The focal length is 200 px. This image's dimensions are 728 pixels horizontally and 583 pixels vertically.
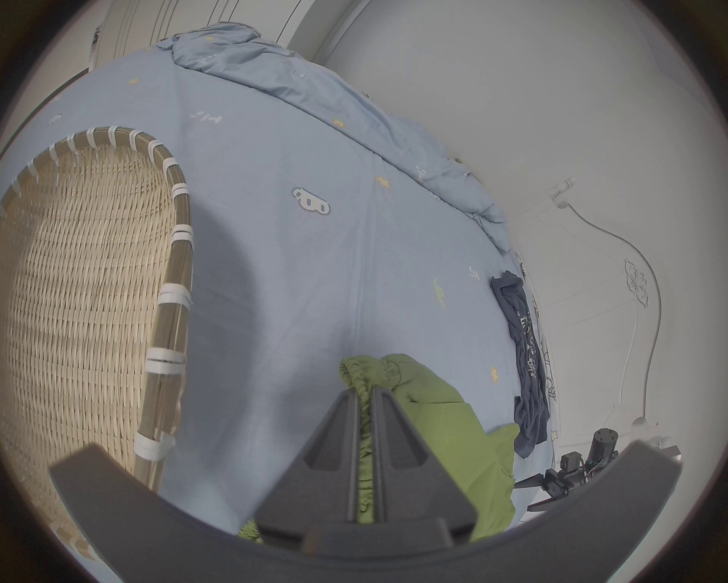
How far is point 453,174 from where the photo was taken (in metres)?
0.53

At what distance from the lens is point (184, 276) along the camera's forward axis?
63 mm

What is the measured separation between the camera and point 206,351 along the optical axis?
0.11 m

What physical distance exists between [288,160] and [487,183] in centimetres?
173.3

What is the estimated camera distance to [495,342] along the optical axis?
0.39m

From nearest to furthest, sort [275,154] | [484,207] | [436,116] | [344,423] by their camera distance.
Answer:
[344,423] → [275,154] → [484,207] → [436,116]

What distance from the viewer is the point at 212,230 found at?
0.474 feet

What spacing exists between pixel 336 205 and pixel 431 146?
1.713ft

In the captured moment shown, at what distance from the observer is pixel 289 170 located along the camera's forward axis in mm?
226

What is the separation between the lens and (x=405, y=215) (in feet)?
1.15

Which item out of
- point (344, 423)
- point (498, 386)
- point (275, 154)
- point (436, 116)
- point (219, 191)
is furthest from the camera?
point (436, 116)

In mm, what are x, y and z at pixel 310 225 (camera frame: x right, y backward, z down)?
(-61, -212, -75)

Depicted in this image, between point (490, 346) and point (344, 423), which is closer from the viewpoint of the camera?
point (344, 423)

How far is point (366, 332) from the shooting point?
0.20m

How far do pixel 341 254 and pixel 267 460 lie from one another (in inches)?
8.22

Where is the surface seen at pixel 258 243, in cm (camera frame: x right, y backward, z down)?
(-9.9, -16.8, -4.5)

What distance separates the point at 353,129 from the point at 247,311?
17.52 inches

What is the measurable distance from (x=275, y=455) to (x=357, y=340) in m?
0.12

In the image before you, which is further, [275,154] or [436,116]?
[436,116]

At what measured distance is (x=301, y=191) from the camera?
0.735 feet

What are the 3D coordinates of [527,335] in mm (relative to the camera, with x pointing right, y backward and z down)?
(565, -550, 151)

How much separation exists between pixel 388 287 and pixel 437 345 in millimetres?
109
